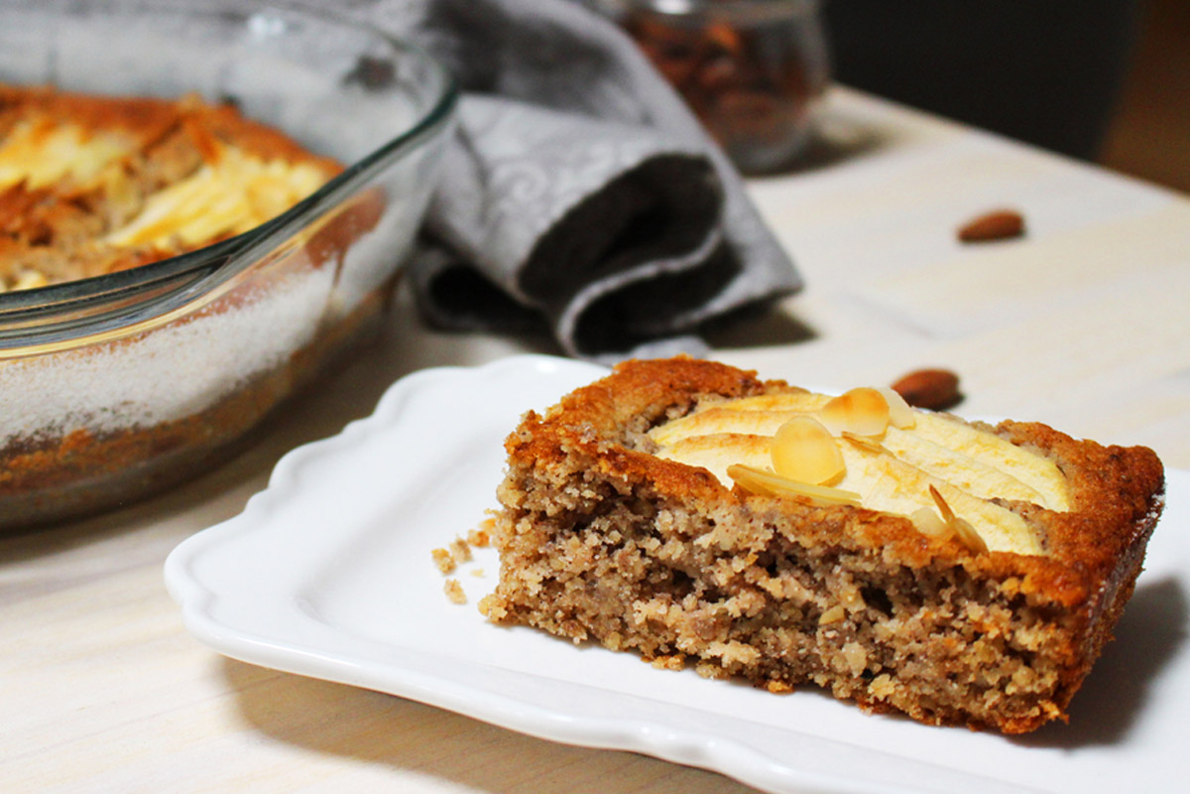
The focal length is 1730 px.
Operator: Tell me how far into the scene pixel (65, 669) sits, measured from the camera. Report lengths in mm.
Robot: 253 millimeters
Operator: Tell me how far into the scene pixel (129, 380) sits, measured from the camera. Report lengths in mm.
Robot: 271 millimeters
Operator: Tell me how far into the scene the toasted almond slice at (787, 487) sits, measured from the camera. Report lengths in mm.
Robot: 233 millimeters
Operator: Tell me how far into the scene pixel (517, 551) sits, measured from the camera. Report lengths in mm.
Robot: 250 millimeters
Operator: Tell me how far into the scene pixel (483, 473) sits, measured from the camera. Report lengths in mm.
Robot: 286 millimeters
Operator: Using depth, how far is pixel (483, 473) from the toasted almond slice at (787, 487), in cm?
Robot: 6.9 centimeters
